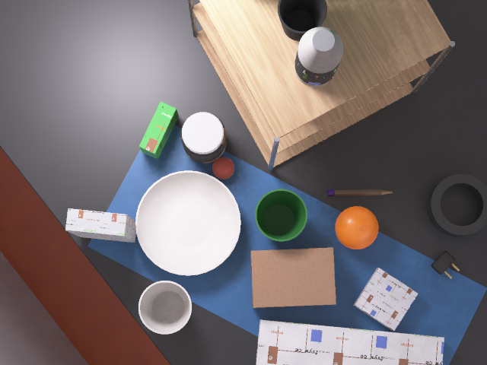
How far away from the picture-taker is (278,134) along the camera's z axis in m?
1.65

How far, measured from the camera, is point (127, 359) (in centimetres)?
290.3

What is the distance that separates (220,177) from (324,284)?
0.27 m

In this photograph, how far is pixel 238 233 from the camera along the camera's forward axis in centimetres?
195.8

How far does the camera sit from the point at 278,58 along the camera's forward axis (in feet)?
5.45

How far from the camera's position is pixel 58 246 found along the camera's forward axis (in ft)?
9.63

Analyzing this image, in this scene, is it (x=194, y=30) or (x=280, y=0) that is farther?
(x=194, y=30)

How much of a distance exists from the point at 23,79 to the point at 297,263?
602mm

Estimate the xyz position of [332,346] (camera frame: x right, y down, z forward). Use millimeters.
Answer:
(154, 283, 1929)

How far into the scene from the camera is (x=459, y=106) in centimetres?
203.3

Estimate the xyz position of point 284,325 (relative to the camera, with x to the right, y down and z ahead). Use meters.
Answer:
(0.072, 0.248, 1.933)

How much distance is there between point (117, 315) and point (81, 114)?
100.4cm

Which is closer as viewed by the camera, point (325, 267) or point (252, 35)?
point (252, 35)

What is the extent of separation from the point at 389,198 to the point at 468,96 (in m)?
0.24

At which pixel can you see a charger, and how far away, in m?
(444, 263), 1.984 m

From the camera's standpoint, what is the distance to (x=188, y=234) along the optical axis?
2001 millimetres

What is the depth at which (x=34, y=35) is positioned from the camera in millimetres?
2044

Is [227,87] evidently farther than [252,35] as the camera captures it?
Yes

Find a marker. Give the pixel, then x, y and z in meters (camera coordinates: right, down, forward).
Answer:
(358, 192), at (0.205, 0.018, 2.003)
